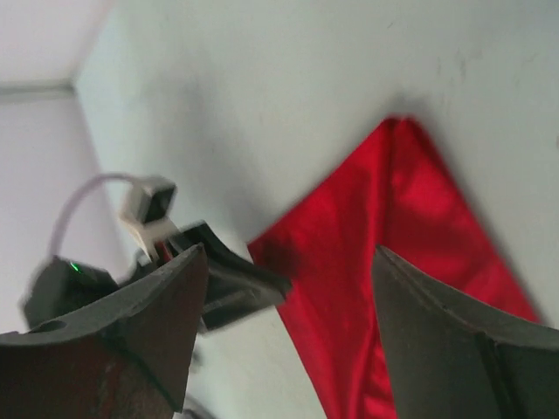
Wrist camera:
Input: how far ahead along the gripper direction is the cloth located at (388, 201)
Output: 86 millimeters
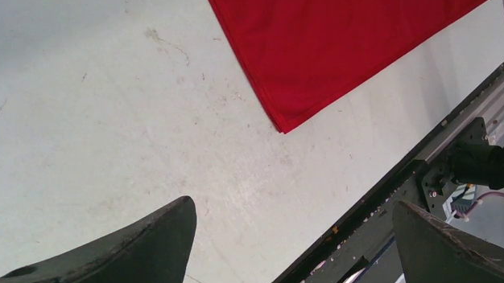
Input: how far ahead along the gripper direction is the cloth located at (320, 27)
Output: 278 millimeters
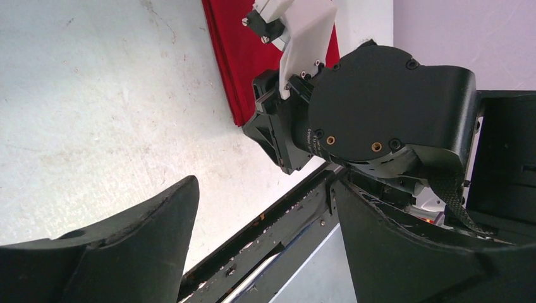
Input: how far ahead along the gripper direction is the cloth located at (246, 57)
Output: 210 millimeters
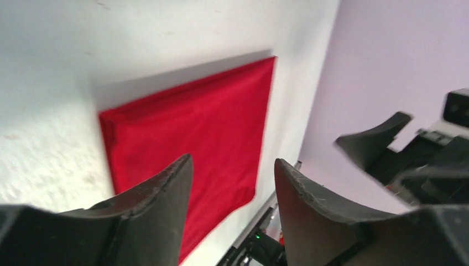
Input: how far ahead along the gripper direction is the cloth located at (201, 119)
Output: 78 millimeters
